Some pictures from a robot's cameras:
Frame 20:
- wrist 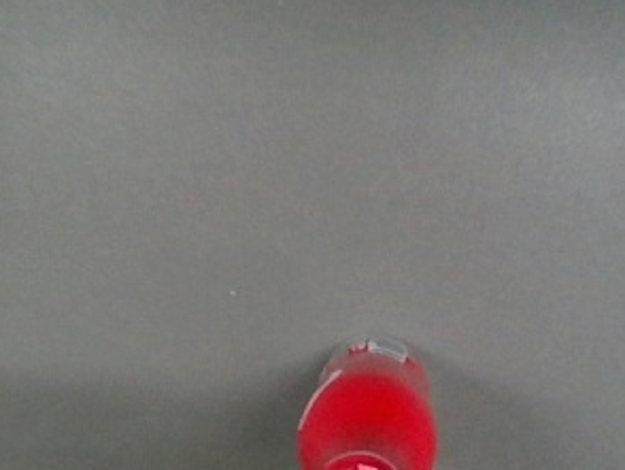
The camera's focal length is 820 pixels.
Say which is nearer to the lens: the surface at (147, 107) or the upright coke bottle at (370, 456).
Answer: the upright coke bottle at (370, 456)
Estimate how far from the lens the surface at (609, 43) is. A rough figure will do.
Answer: 392 mm
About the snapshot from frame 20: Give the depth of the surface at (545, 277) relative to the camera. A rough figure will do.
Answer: 397 mm
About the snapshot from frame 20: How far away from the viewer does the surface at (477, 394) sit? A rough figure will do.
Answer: 401 mm
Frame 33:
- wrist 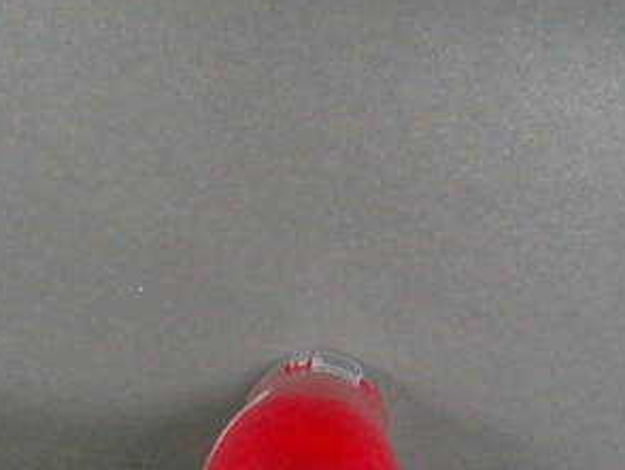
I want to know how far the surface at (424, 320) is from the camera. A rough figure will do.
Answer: 315 mm
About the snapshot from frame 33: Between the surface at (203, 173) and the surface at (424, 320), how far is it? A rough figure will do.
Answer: 102 mm
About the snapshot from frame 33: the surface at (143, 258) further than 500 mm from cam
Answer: no
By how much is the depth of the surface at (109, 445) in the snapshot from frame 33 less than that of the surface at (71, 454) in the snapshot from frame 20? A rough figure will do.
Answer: 102 mm
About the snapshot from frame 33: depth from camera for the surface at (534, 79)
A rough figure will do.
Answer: 317 mm
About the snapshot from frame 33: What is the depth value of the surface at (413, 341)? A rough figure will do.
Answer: 315 mm
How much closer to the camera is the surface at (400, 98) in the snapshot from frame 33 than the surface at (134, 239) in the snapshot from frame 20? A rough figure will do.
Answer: 96 mm
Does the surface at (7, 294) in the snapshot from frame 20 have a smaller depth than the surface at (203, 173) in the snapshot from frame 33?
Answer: no
